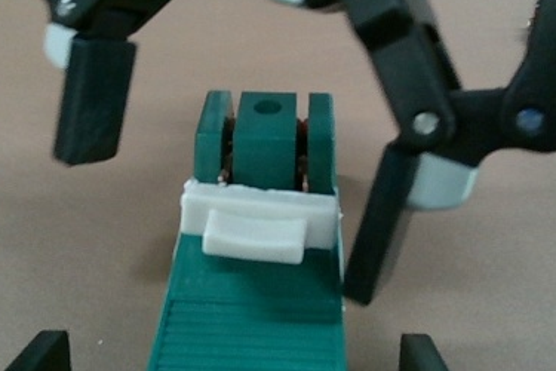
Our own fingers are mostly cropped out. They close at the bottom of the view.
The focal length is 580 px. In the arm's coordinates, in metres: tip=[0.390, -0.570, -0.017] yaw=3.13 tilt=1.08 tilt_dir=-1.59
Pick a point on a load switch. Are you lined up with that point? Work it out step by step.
Load switch: at (252, 340)
Spot straight below the gripper: (234, 369)
Error right in the picture ≈ 0.006 m
Error up in the picture ≈ -0.020 m (as if seen from straight overhead; perspective puts the point's pixel above the landing spot)
Picture right, in the arm's axes = (cos(yaw), sin(yaw)) = (cos(3.13), sin(3.13)) = (-1.000, 0.012)
Picture up, in the arm's axes = (-sin(yaw), cos(yaw)) = (-0.012, -1.000)
Move = error right · picture right + error up · picture up = 0.006 · (-1.000, 0.012) + (-0.020) · (-0.012, -1.000) = (-0.006, 0.020) m
New position = tip + move = (0.390, -0.570) + (-0.006, 0.020) = (0.384, -0.550) m
Length of the move = √((-0.006)² + 0.020²) = 0.021 m
Lined up (within 0.02 m)? 0.021 ≥ 0.02, so no
